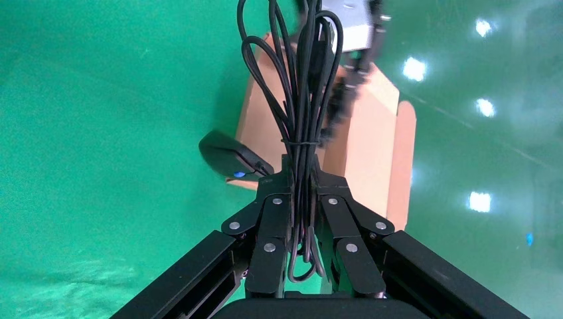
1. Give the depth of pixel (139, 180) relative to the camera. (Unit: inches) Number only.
15.4
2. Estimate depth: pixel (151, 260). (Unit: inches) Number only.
15.3
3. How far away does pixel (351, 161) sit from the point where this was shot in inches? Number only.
20.4
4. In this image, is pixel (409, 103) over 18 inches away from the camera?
Yes
